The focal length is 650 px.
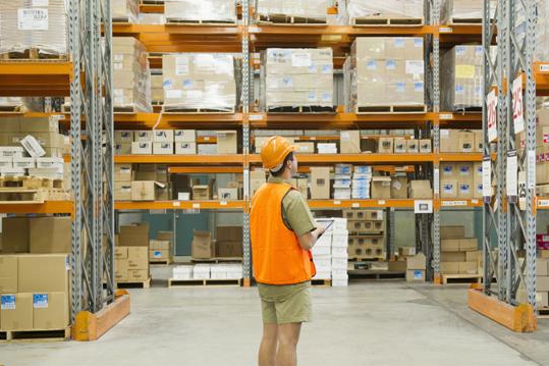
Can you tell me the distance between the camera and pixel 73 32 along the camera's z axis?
22.1 feet

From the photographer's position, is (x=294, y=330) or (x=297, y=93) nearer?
(x=294, y=330)

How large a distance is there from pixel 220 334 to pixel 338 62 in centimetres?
973

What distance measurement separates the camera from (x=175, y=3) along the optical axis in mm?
10961

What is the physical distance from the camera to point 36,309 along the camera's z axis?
22.4ft

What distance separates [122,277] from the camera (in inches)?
441

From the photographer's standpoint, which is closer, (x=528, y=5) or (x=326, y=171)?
(x=528, y=5)

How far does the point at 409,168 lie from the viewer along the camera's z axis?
13.5 metres

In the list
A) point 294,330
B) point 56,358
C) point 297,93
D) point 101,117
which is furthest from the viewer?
point 297,93

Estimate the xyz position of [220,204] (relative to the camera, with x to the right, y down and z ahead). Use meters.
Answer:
(-0.89, 0.36, 10.95)

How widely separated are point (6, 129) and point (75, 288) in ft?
6.28

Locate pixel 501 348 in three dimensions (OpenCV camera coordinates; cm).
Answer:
(212, 154, 590)

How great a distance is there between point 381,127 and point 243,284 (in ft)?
12.4

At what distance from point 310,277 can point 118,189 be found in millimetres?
7622

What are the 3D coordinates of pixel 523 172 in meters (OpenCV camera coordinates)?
(2.73, -0.11, 6.97)

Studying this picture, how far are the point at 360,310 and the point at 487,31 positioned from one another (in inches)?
157

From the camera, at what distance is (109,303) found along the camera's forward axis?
814 centimetres

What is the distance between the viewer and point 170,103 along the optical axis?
10.8 meters

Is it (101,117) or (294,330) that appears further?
(101,117)

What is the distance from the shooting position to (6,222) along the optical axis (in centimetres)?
719

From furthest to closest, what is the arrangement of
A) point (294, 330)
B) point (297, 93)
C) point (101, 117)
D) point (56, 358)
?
point (297, 93) → point (101, 117) → point (56, 358) → point (294, 330)

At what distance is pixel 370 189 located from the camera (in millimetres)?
11097

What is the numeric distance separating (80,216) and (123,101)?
4.22m
